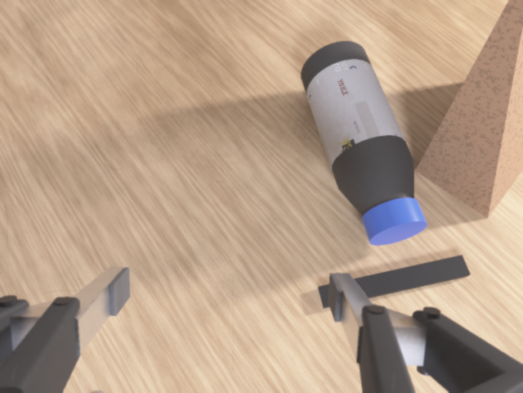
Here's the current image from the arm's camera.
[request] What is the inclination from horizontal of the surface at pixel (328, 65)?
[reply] Roughly 24 deg.
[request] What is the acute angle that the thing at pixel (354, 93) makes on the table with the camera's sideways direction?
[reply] Roughly 78 deg.
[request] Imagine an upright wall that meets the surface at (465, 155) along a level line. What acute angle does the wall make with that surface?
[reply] Roughly 0 deg.
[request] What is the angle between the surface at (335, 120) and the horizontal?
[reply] Roughly 45 deg.
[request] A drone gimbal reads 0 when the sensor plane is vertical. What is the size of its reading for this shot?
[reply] Roughly 64 deg.
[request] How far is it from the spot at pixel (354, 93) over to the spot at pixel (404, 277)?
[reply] Roughly 0.102 m.
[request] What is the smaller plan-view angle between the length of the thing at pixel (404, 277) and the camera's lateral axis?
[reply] Roughly 12 deg.
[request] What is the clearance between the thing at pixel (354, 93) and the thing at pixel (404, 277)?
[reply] Roughly 0.014 m.
